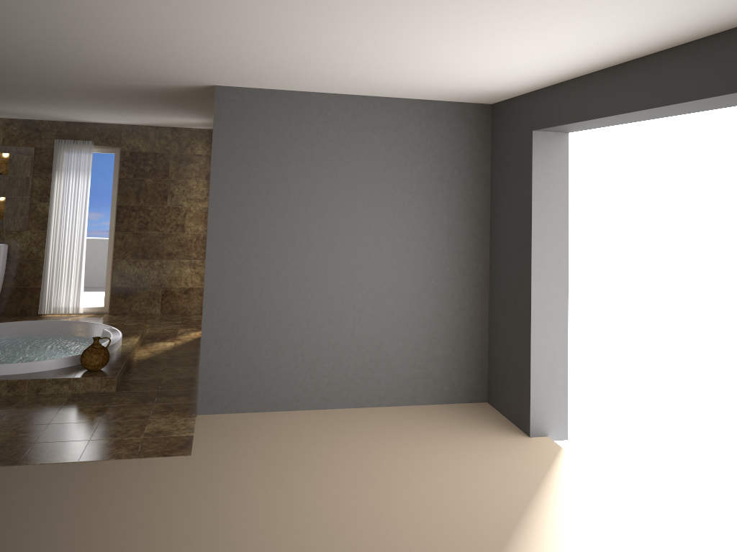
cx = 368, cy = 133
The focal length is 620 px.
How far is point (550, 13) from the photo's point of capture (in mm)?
2693

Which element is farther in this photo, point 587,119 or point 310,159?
point 310,159

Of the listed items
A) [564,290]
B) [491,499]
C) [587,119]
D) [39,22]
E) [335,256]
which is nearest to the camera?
[39,22]

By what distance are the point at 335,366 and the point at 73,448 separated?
189 cm

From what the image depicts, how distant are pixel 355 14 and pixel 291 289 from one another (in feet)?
9.13

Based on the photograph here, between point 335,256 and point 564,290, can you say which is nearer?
point 564,290

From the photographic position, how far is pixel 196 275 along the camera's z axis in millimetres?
8368

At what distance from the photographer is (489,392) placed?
16.8 ft

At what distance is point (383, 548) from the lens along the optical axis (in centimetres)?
299

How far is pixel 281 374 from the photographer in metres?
4.81

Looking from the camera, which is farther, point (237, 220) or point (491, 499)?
point (237, 220)

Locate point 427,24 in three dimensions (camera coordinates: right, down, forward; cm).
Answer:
(28, -51, 293)

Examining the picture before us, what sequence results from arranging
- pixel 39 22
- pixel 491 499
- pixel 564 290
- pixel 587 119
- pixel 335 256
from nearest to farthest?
pixel 39 22 < pixel 491 499 < pixel 587 119 < pixel 564 290 < pixel 335 256

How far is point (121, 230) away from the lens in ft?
26.9

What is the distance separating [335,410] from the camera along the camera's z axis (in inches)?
191

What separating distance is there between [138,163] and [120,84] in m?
3.58

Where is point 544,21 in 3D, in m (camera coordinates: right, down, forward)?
(0.80, -0.51, 2.82)

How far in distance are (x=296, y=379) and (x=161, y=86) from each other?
2562mm

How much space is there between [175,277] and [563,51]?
6.56m

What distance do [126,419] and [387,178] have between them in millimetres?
2637

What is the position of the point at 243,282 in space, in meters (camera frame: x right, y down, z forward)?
(-0.96, 1.15, 4.81)

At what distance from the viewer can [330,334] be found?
4.92 meters

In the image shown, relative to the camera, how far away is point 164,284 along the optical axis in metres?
8.27
